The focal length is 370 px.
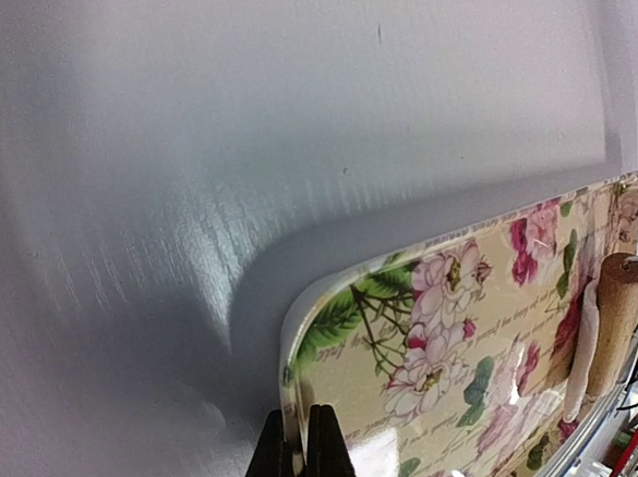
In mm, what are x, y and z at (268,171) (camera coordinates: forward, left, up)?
(84, 12, 15)

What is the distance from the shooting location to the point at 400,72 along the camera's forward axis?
0.098 m

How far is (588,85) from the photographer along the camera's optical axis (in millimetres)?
166

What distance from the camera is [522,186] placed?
13.8cm

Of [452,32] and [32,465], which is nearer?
[32,465]

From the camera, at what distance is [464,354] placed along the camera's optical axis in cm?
12.8

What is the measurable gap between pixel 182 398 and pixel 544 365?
188mm

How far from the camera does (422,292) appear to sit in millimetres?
110

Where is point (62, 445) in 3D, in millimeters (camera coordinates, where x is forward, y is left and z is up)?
(69, 65, -54)

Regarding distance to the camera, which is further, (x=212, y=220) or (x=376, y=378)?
(x=376, y=378)

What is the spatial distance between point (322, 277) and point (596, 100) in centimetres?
20.9

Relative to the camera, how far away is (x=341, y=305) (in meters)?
0.096

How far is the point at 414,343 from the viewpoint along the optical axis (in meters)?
0.113

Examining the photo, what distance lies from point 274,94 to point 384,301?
0.206 ft

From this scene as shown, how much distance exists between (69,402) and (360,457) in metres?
0.095

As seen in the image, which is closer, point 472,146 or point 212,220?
point 212,220

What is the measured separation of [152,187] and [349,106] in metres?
0.053

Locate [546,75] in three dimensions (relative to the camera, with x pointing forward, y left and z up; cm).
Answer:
(13.9, -10.6, 7.5)

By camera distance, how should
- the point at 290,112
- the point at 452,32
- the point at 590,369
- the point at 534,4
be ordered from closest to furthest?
the point at 290,112 < the point at 452,32 < the point at 534,4 < the point at 590,369

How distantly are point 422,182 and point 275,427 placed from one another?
0.260ft

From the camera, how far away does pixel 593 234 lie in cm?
18.1

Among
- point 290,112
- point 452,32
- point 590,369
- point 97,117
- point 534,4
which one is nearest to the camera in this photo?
point 97,117

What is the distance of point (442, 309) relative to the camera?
0.382 feet
